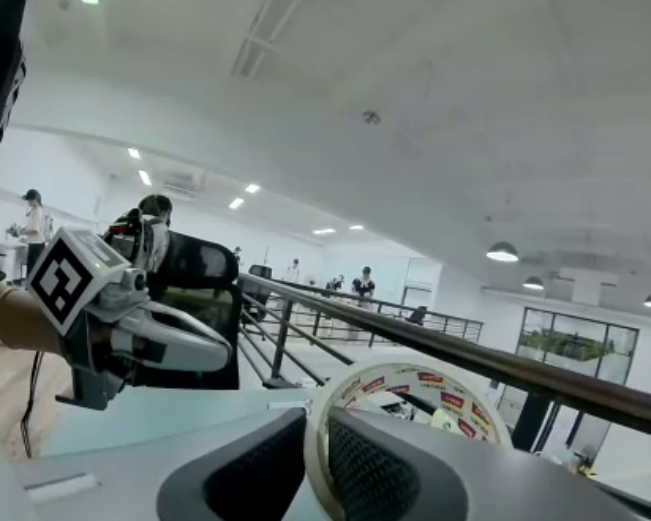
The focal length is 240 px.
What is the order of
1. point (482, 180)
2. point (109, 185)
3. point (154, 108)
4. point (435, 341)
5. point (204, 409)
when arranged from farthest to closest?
1. point (109, 185)
2. point (482, 180)
3. point (154, 108)
4. point (435, 341)
5. point (204, 409)

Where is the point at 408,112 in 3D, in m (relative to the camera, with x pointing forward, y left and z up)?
(2.875, -1.088, 1.963)

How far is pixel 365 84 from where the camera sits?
2.606 m

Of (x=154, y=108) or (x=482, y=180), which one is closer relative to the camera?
(x=154, y=108)

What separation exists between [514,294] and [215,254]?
24.203 ft

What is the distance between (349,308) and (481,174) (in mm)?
3891

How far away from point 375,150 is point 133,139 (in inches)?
126.05

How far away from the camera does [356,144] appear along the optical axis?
11.071 ft

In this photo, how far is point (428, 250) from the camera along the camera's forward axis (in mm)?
4602

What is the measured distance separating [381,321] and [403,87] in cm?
291.5

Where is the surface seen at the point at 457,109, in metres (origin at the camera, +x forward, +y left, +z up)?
(2.572, -1.629, 1.905)

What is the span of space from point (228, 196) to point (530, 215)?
6629 millimetres

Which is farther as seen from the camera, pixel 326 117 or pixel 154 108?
pixel 326 117

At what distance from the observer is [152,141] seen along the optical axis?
2236mm

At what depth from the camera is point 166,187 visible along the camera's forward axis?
5.124 m

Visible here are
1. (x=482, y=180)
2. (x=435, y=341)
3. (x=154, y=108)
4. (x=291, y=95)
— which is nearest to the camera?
(x=435, y=341)

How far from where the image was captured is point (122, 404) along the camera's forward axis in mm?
358

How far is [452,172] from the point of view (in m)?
3.775

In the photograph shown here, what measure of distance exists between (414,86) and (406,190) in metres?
1.768

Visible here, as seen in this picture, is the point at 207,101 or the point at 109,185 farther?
the point at 109,185

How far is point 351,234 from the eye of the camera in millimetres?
5871

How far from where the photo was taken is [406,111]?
2.859 meters

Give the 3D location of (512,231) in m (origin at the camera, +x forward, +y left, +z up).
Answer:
(4.724, -4.255, 0.755)
